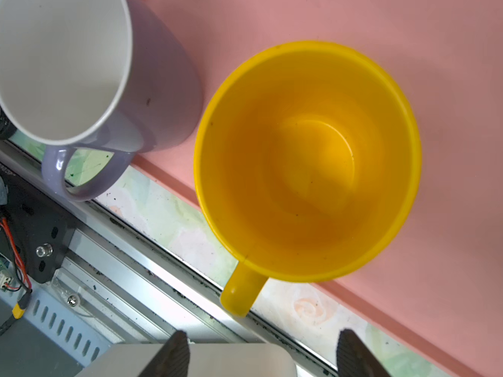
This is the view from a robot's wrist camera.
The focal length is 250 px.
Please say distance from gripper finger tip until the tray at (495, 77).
20.1 centimetres.

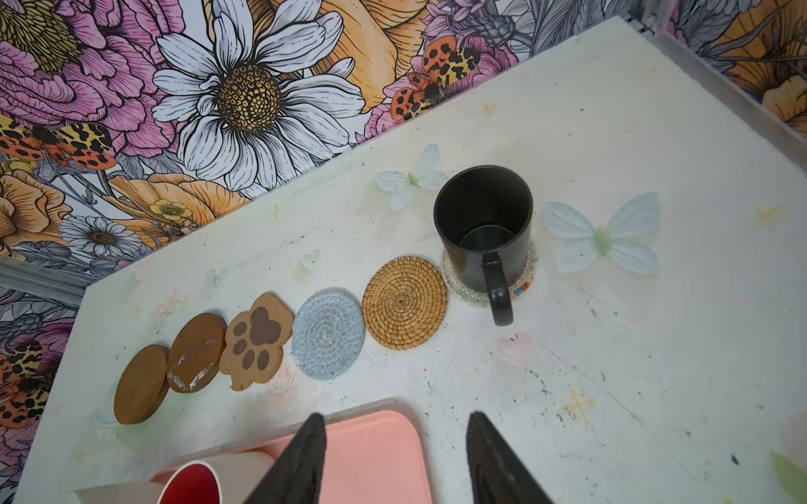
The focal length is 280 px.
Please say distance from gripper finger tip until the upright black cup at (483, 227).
26.0 centimetres.

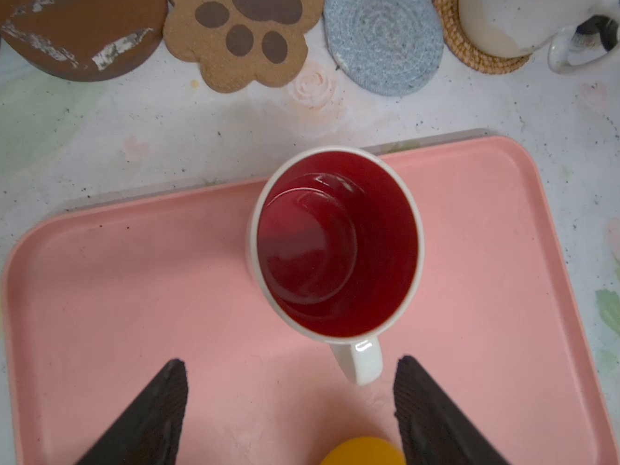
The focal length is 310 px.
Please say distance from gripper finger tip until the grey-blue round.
25.6 centimetres.

